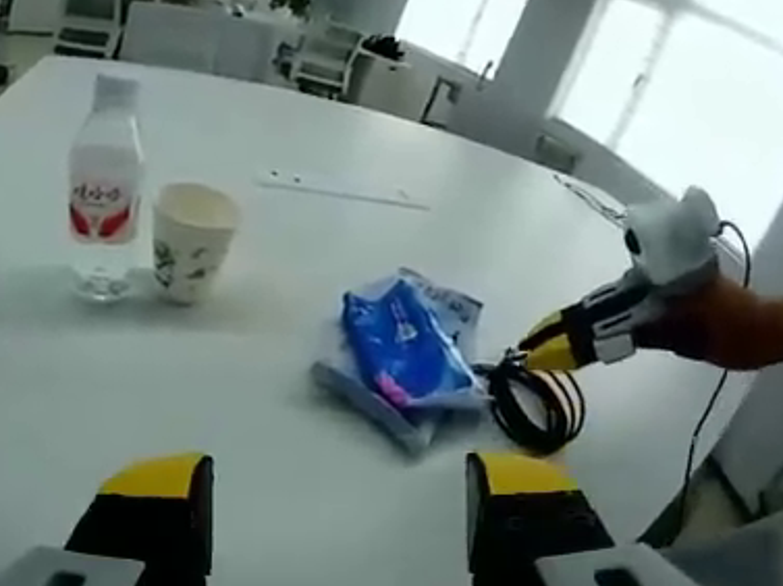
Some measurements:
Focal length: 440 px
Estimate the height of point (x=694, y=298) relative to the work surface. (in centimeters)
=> 18.5
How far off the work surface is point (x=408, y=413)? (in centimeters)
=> 2.5
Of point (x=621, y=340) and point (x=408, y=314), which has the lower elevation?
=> point (x=408, y=314)
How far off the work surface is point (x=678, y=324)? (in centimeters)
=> 16.1
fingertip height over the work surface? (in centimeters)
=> 14.1
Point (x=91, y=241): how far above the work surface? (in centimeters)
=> 5.9
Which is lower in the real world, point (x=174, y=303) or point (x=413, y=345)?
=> point (x=174, y=303)
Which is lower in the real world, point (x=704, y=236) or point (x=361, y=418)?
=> point (x=361, y=418)
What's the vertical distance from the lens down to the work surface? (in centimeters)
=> 24.6
